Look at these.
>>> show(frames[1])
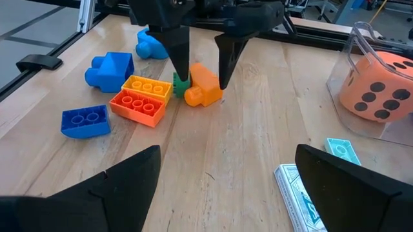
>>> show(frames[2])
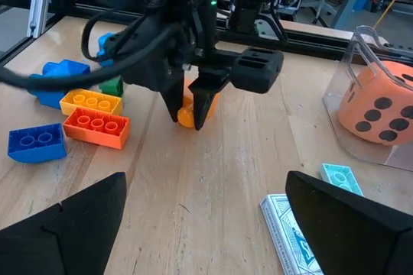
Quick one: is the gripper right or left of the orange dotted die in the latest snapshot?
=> left
